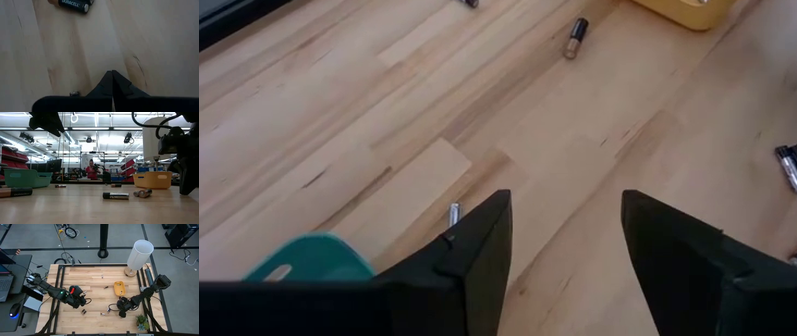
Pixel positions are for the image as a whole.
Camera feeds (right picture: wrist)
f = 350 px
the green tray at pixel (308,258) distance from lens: 235mm
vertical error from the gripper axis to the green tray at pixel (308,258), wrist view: 98mm down
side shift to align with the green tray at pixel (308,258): 163mm to the left
